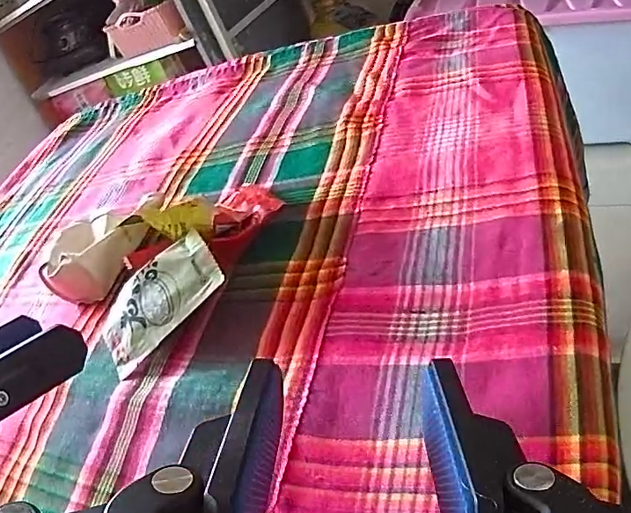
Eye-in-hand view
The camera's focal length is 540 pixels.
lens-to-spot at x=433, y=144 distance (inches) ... 12.1
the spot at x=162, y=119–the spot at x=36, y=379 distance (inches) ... 15.8
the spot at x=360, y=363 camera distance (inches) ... 8.5
